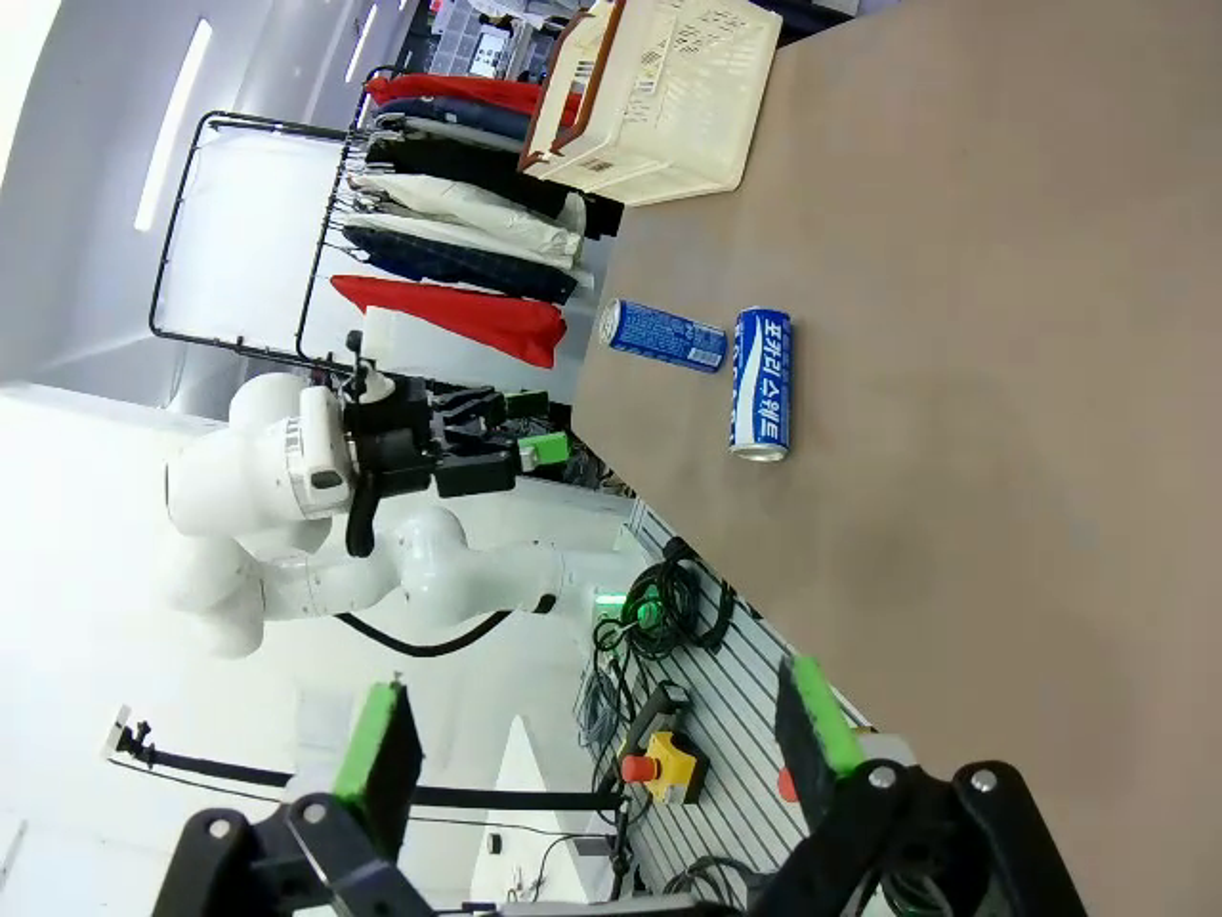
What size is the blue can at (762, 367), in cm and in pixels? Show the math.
Physical size ≈ 13.7 cm
Edges: (759, 459), (764, 308)
Size in pixels = √((764 − 759)² + (459 − 308)²) = 151 px
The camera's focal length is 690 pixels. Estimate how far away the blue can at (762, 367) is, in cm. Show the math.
Distance from the camera = focal length × physical size / size in pixels = 690 × 13.7 / 151 = 62.6 cm
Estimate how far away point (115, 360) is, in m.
2.755
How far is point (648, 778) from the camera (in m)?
0.839
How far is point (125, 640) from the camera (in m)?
1.818
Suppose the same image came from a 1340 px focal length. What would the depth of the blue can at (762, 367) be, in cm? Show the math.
Distance from the camera = focal length × physical size / size in pixels = 1340 × 13.7 / 151 = 121.6 cm
